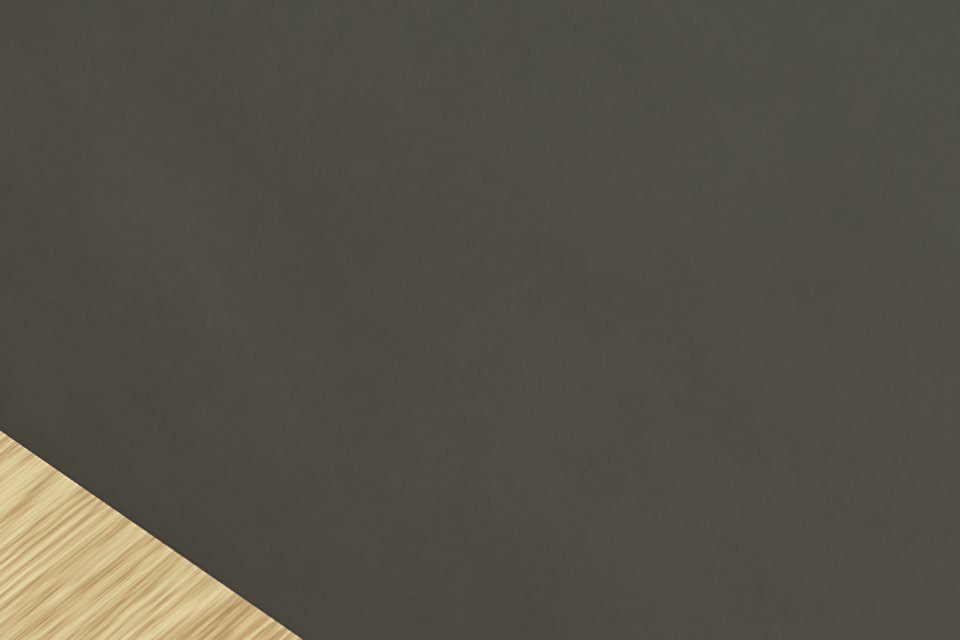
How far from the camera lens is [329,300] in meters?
0.38

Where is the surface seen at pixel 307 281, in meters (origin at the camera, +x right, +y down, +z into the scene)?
(-0.028, -0.006, 0.383)

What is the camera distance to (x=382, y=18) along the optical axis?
0.33 m

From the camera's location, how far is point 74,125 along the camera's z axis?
407 mm

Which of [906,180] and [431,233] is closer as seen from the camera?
[906,180]

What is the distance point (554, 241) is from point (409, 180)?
0.093 feet

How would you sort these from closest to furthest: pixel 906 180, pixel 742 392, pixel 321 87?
1. pixel 906 180
2. pixel 742 392
3. pixel 321 87

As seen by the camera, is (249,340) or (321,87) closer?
(321,87)

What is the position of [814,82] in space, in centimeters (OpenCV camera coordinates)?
(4.1, -2.9, 28.2)

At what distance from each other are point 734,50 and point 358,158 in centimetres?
8.4

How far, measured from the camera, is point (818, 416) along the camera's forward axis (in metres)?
0.31

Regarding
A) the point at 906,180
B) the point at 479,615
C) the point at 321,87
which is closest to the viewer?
the point at 906,180

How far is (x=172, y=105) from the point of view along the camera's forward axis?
382mm

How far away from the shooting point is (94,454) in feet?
1.54

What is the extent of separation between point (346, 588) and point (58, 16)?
0.12 m

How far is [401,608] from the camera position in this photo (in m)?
0.42

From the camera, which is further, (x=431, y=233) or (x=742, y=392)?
(x=431, y=233)

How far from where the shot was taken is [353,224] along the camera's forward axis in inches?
14.36

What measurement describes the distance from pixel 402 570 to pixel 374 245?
7.3 cm

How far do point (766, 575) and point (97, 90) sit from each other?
14.3cm

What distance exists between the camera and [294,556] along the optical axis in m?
0.43

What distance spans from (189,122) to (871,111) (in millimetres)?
140

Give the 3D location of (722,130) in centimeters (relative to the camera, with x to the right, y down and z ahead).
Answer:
(3.1, -2.4, 29.7)
